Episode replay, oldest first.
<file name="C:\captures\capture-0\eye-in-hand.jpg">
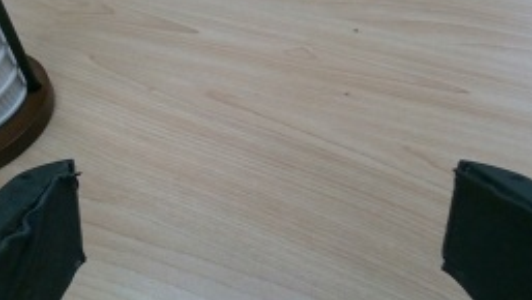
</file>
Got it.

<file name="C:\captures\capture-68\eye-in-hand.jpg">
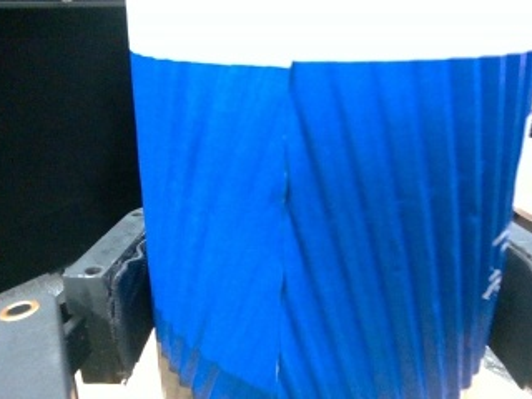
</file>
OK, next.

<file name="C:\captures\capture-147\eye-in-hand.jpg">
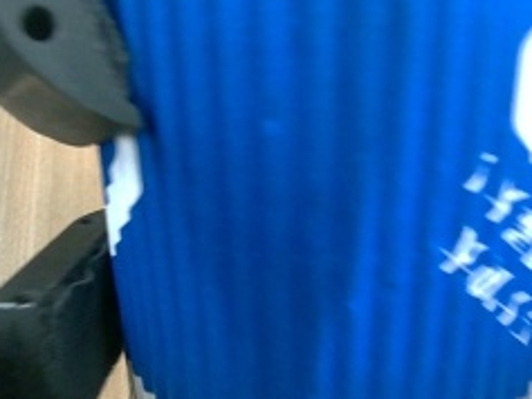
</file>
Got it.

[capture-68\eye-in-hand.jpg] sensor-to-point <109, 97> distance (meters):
1.211
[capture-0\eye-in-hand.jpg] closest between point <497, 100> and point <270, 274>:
point <270, 274>
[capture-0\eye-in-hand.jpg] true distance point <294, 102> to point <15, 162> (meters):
0.161
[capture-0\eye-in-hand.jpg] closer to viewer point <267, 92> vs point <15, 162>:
point <15, 162>
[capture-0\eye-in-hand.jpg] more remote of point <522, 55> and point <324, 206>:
point <522, 55>
